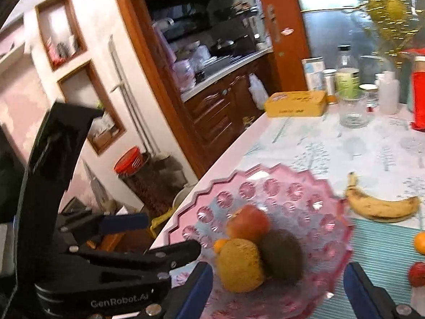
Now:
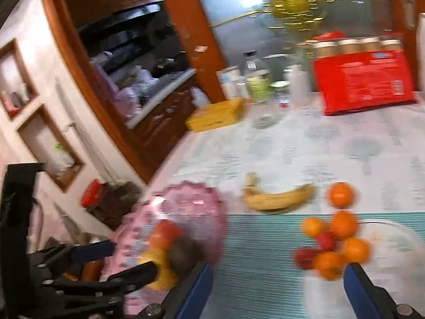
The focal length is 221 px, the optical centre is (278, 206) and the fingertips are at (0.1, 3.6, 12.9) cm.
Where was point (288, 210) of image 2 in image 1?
[394, 221]
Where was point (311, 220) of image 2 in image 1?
[424, 235]
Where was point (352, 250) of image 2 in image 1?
out of view
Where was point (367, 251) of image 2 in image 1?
out of view
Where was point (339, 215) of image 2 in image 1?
out of view
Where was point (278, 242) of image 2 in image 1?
[386, 253]
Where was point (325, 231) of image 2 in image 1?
out of view
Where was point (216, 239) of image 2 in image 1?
[319, 240]
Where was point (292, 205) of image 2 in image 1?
[402, 216]
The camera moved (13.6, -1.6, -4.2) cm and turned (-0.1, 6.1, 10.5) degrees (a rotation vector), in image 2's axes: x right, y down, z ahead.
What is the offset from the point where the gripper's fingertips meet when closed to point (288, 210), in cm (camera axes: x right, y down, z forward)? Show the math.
Match in image 1: (394, 221)
Lens distortion: too large to triangulate
Depth ~ 38.2 cm
Right of the camera = (x - centre x) * depth / focal length = (288 - 278) * 38.2 / 221 = 1.7 cm
Down from the camera = (y - centre y) * depth / focal length = (210 - 206) * 38.2 / 221 = 0.7 cm
Offset = (right, down, depth) - fingertips = (1.7, 0.7, 38.2) - (0.1, 3.6, 12.9) = (1.6, -2.9, 25.3) cm
Between the fingers? no
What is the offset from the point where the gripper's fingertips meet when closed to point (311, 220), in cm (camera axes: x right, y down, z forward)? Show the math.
Match in image 1: (424, 235)
Lens distortion: too large to triangulate
Depth ~ 33.1 cm
Right of the camera = (x - centre x) * depth / focal length = (311 - 278) * 33.1 / 221 = 4.9 cm
Down from the camera = (y - centre y) * depth / focal length = (220 - 206) * 33.1 / 221 = 2.1 cm
Offset = (right, down, depth) - fingertips = (4.9, 2.1, 33.1) - (0.1, 3.6, 12.9) = (4.8, -1.5, 20.2) cm
Between the fingers? no
